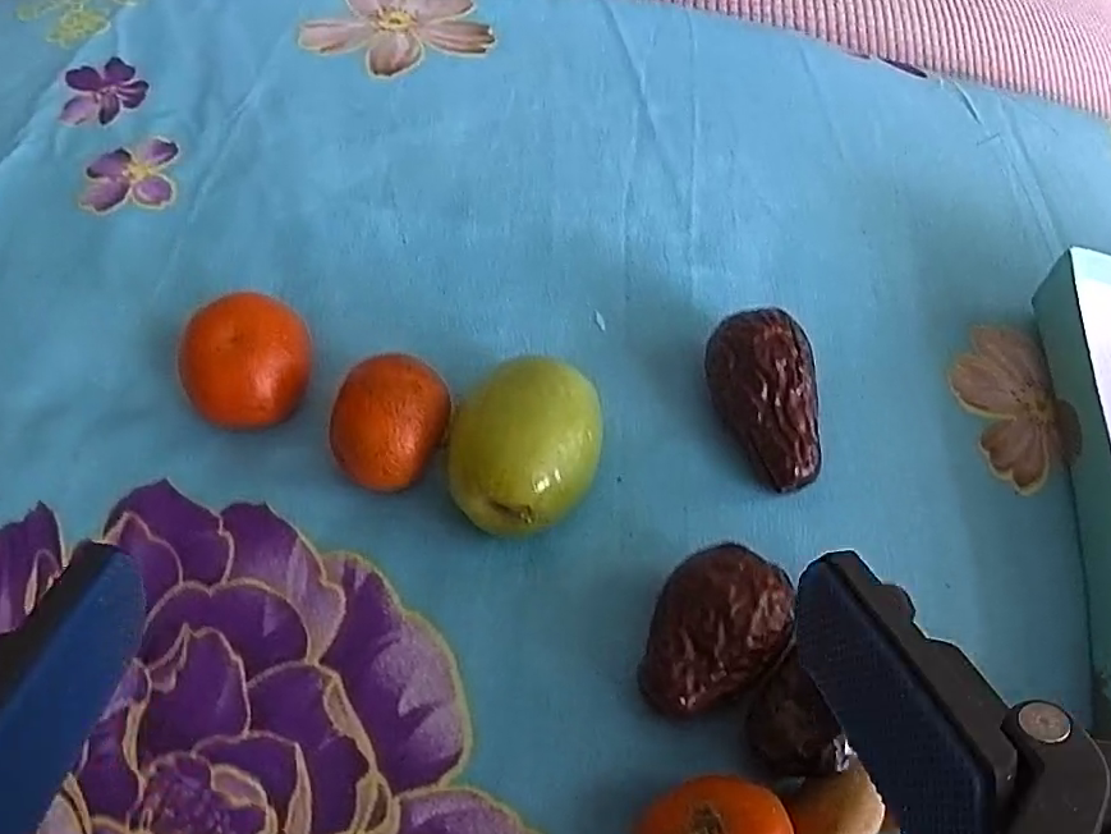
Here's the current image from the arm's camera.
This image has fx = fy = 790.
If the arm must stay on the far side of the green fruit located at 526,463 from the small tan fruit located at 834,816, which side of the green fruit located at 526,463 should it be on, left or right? Left.
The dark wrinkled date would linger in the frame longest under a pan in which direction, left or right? Right.
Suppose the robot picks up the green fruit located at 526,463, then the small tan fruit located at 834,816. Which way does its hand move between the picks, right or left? Right.
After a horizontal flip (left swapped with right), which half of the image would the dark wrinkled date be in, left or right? Left.
